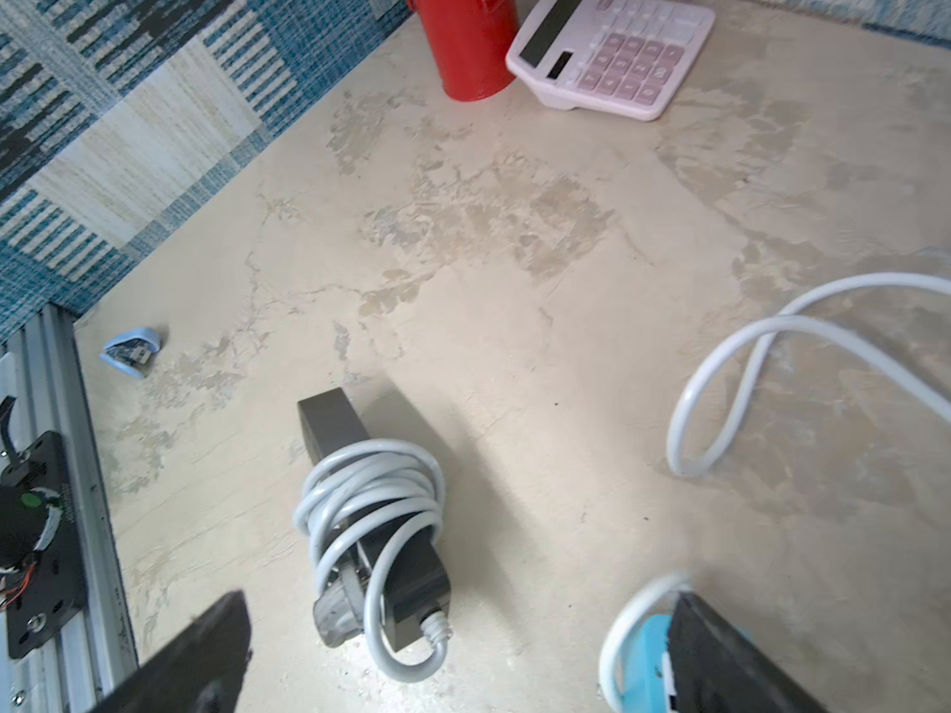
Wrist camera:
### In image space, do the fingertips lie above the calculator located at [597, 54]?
No.

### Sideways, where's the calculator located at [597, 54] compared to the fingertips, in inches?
4.6 in to the right, roughly.

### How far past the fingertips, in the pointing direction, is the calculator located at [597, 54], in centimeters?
Around 39.7 cm to go.

